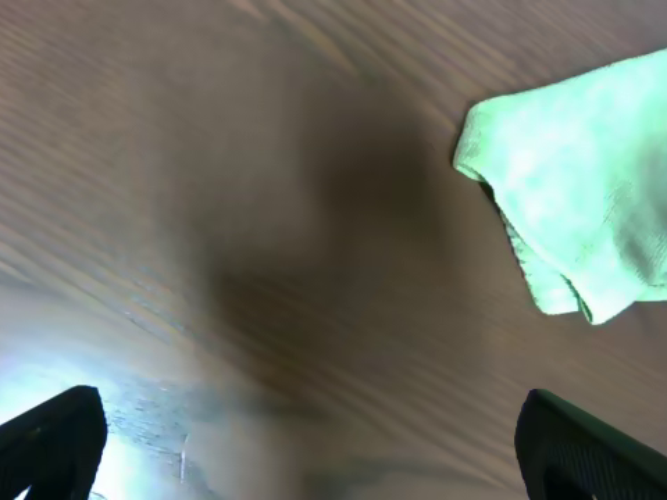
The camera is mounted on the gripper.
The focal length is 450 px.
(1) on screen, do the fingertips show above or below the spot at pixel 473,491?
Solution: In the photo, the fingertips are above the spot at pixel 473,491.
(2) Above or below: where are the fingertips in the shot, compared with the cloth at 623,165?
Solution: In the shot, the fingertips are below the cloth at 623,165.
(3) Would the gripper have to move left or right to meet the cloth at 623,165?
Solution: Right for the cloth at 623,165.
